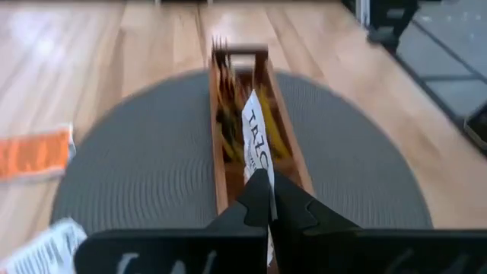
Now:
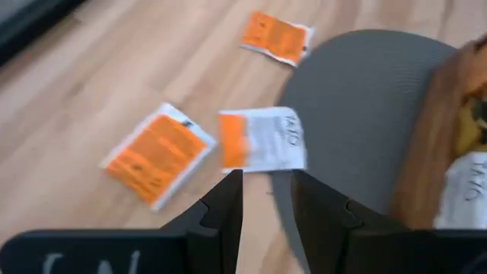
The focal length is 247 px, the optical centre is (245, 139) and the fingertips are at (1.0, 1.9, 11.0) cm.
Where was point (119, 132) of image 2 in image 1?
out of view
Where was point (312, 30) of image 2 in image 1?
[72, 126]
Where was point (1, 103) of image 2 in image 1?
out of view
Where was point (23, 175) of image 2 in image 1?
out of view
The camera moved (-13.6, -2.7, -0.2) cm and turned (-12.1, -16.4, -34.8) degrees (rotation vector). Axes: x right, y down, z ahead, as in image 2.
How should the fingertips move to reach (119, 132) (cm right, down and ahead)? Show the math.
In image 1: out of view, so can't triangulate
Depth by eye ≈ 22.1 cm
Right of the camera = (x − centre x) × depth ÷ focal length = (119 − 245) × 22.1 ÷ 247 = -11.3 cm
Down from the camera = (y − centre y) × depth ÷ focal length = (132 − 139) × 22.1 ÷ 247 = -0.6 cm
From the fingertips = (right, down, depth) − fingertips = (-11.3, -0.6, 22.1) − (1.0, 1.9, 11.0) = (-12.3, -2.5, 11.1) cm
Between the fingers? no
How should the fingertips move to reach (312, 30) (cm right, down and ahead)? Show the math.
In image 1: (72, 126)
Lens distortion: small
Without the rotation = (72, 126) rotated by (12.1, 16.4, 34.8) degrees = (199, 8)
Disparity in x = 199 − 312 = -113 px
Pixels from centre = 199 − 245 = -46 px
Depth = (focal length × move right − pixels from centre × move ahead) ÷ disparity = (247 × (-13.6) − (-46) × (-0.2)) ÷ (-113) = (-3359.2 − 9.2) ÷ (-113) = -3368.4 ÷ (-113) = 29.8 cm
Right of the camera = (x − centre x) × depth ÷ focal length = (312 − 245) × 29.8 ÷ 247 = 8.1 cm
Down from the camera = (y − centre y) × depth ÷ focal length = (30 − 139) × 29.8 ÷ 247 = -13.2 cm
From the fingertips = (right, down, depth) − fingertips = (8.1, -13.2, 29.8) − (1.0, 1.9, 11.0) = (7.1, -15.1, 18.8) cm
Between the fingers? no
